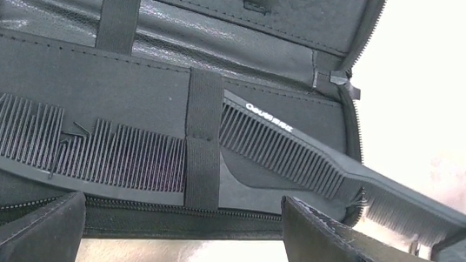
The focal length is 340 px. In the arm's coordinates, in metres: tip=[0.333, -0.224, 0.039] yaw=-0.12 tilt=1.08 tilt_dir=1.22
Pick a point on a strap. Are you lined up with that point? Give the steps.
Strap: pixel (203, 148)
Spot straight below the gripper: (169, 208)
Error right in the image ≈ 0.019 m
Error up in the image ≈ 0.032 m
Image right, in the arm's axes = (cos(yaw), sin(yaw)) = (cos(-0.12), sin(-0.12)) = (0.993, -0.120)
Image up, in the arm's axes = (-sin(yaw), cos(yaw)) = (0.120, 0.993)
Move = error right · image right + error up · image up = 0.019 · (0.993, -0.120) + 0.032 · (0.120, 0.993) = (0.023, 0.029) m
Goal = tip + move = (0.333, -0.224) + (0.023, 0.029) = (0.356, -0.195) m
Length of the move = √(0.023² + 0.029²) = 0.037 m
Lined up (within 0.02 m)? 0.037 ≥ 0.02, so no
